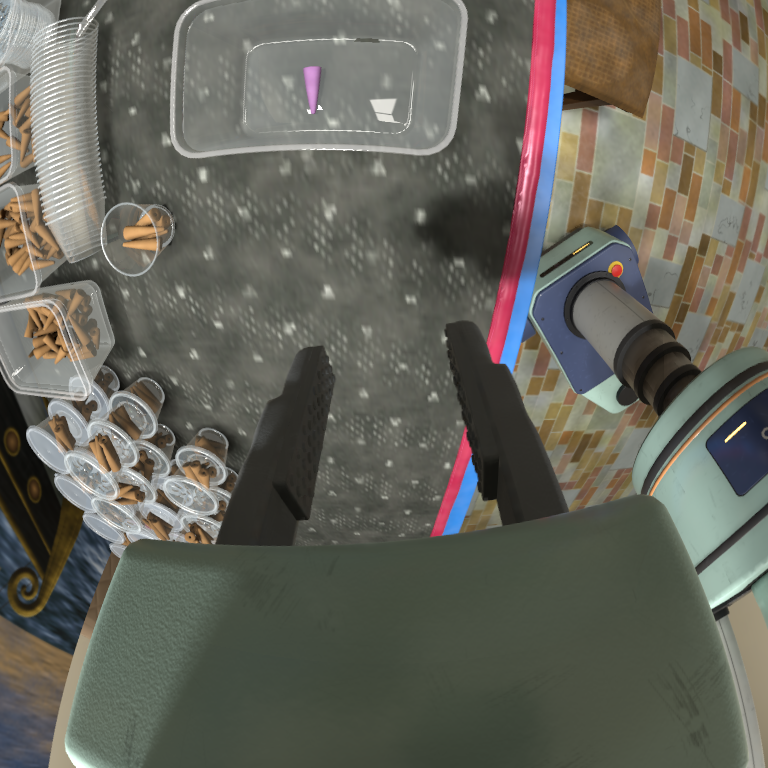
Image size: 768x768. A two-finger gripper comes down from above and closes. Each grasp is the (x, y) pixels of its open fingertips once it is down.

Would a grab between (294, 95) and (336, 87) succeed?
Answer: Yes

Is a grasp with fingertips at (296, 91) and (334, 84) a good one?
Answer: Yes

